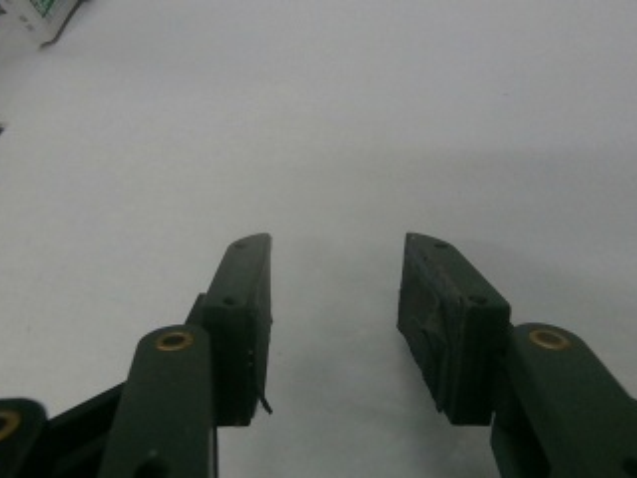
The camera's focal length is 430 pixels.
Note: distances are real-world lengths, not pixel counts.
How far off is the spot at pixel (267, 60) from the spot at pixel (309, 20)? 3.0 cm
Say which is more distant from the camera: the spot at pixel (466, 38) or the spot at pixel (564, 112). the spot at pixel (466, 38)
How far does the camera sit from the spot at pixel (309, 20)? 20.6 cm
How far from the camera would you say the spot at pixel (267, 60) is? 20.0 cm
what depth is the spot at pixel (295, 140) at 16.7 cm
The spot at pixel (301, 387): more than 20 cm from the lens or not? (yes/no) no
Please estimate how far the spot at pixel (295, 140) lies from the spot at pixel (301, 387). 9.3 cm
